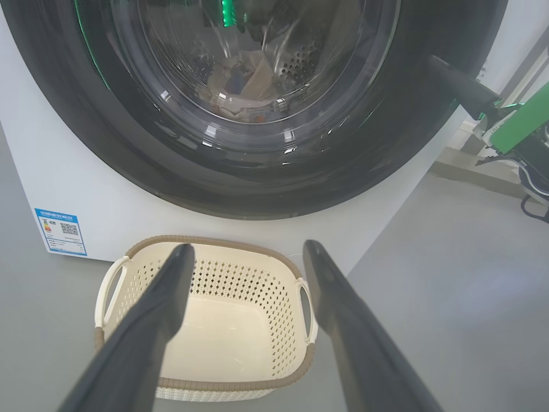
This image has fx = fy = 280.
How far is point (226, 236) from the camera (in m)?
0.470
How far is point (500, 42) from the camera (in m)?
0.279
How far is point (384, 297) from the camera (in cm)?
63.5
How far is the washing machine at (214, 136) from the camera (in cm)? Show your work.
Actual size ≈ 57.3 cm
Opposite edges: (6, 136), (450, 136)
Size in pixels = 450 − 6 = 444 px
Distance = focal length × actual size ÷ size in pixels = 280 × 57.3 ÷ 444 = 36.1 cm
